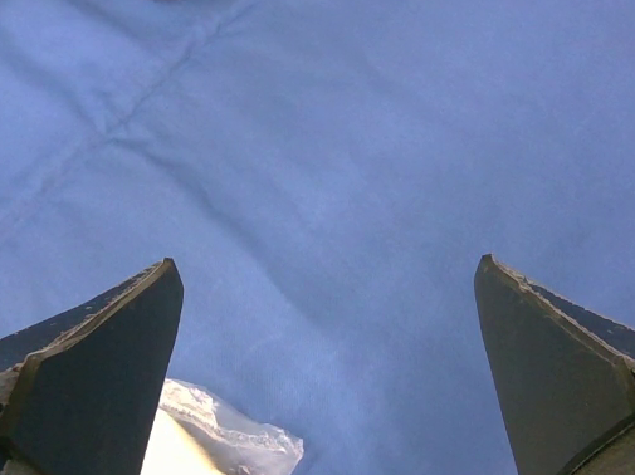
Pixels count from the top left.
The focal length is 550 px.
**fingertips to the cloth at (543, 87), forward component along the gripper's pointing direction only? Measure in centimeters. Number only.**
17.1

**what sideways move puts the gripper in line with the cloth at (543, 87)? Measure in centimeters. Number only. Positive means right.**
12.3

